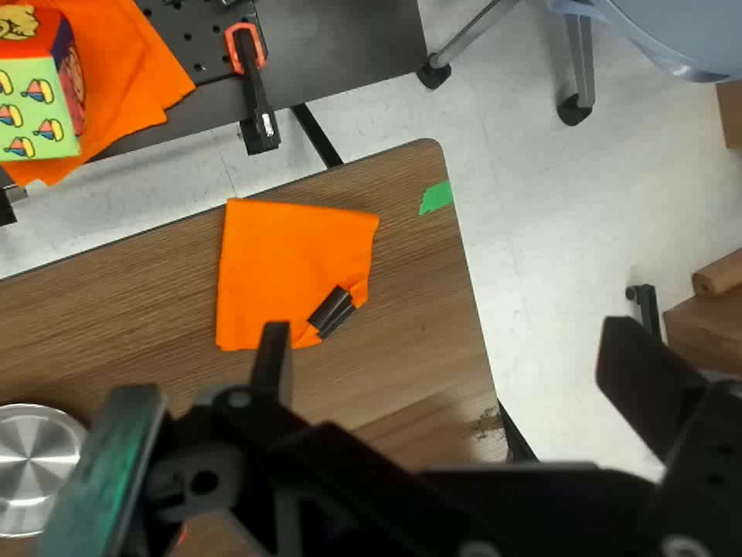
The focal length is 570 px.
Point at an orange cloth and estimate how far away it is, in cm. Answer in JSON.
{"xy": [296, 246], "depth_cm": 57.1}
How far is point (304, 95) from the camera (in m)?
0.534
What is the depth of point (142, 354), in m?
0.558
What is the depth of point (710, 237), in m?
1.615
